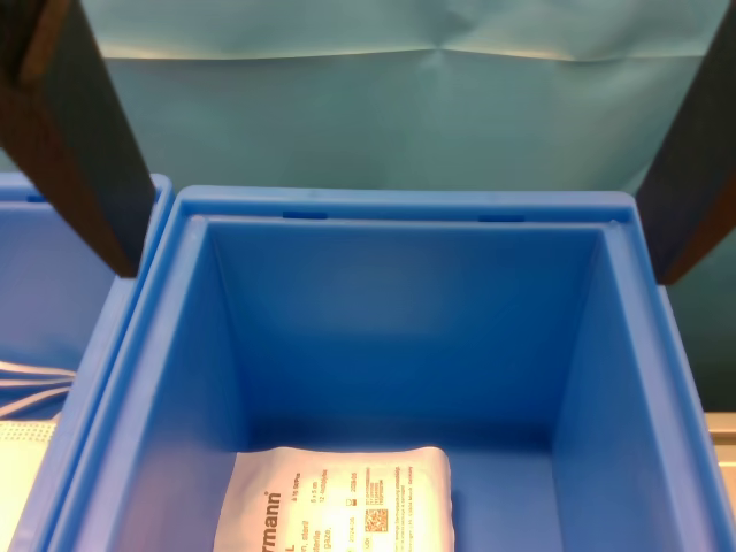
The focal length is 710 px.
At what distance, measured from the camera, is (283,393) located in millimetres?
295

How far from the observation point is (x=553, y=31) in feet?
1.105

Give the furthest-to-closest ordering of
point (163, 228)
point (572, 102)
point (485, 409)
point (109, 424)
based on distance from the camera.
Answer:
point (572, 102)
point (485, 409)
point (163, 228)
point (109, 424)

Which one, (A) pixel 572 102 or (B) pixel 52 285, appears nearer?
(B) pixel 52 285

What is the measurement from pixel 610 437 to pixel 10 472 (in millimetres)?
230

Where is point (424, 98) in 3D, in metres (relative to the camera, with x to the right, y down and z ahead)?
(0.027, -0.090, 0.363)

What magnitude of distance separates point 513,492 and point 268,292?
13.2 centimetres

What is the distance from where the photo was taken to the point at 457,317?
0.258 metres

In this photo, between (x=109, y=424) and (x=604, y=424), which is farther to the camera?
(x=604, y=424)

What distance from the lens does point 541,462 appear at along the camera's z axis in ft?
0.980

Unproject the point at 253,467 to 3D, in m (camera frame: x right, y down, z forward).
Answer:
(-0.046, 0.075, 0.276)

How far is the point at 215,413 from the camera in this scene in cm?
24.9

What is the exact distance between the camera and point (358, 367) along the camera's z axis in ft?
0.926

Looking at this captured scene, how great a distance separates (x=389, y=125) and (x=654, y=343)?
21.5 centimetres

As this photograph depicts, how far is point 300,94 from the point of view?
1.191ft

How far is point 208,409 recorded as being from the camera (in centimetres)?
24.0

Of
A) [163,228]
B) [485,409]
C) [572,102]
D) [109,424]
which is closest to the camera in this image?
[109,424]

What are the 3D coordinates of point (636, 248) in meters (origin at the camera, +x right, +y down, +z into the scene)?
(0.081, -0.008, 0.219)

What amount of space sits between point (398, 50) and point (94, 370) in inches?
8.95

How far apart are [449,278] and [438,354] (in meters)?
0.043

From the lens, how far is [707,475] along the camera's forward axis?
166 millimetres

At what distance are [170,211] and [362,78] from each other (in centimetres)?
16.5
